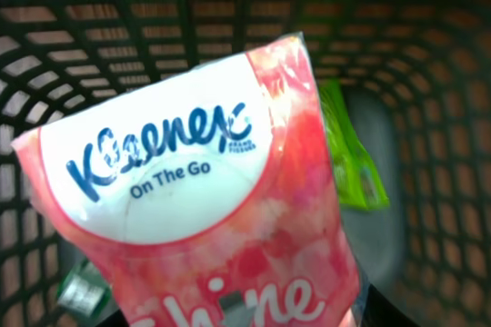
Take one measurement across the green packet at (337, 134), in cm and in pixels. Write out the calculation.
Actual size ≈ 14.6 cm
Edge pixels: (319, 87), (368, 209)
Size in the image = sqrt((368 - 319)^2 + (209 - 87)^2) = 131 px
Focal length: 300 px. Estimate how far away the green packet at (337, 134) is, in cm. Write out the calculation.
Distance = focal length * actual size / size in the image = 300 * 14.6 / 131 = 33.4 cm
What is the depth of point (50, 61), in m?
0.22
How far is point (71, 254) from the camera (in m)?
0.29
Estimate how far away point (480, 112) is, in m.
0.22
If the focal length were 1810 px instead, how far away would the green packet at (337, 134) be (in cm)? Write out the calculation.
Distance = focal length * actual size / size in the image = 1810 * 14.6 / 131 = 201.7 cm
